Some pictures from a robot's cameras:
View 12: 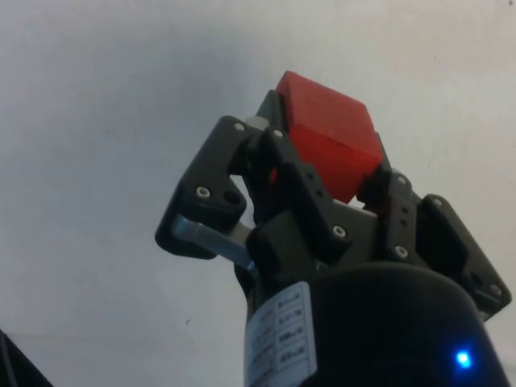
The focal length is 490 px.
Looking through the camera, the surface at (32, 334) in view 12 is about 24.6 inches away.
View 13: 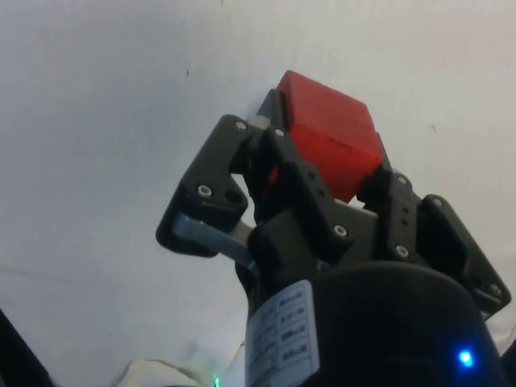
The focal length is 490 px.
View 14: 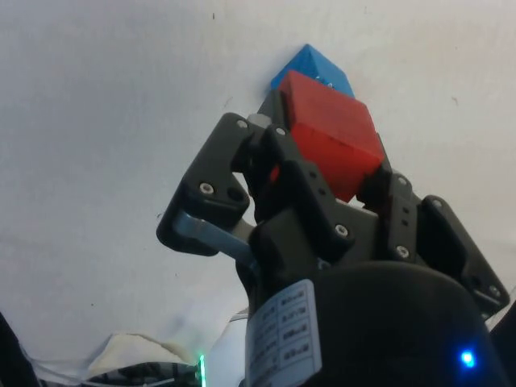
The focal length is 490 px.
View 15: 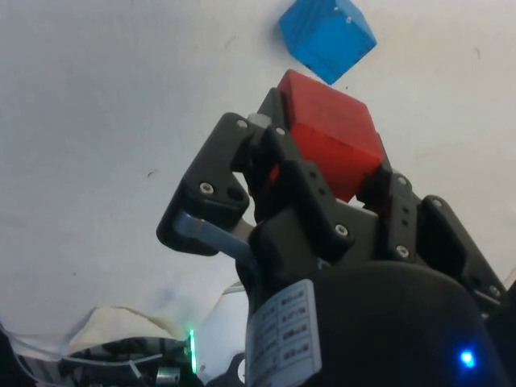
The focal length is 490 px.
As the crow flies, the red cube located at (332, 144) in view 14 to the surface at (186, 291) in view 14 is 20.5 inches.
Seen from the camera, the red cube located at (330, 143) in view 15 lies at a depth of 8.2 inches.
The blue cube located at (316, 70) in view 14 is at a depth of 15.8 inches.
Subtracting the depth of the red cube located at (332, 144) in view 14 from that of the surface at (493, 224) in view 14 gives 17.6 inches.
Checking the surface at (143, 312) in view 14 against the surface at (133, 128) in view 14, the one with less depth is the surface at (133, 128) in view 14.
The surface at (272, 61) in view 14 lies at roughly 17.2 inches from the camera.
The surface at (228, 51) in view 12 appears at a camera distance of 14.9 inches.
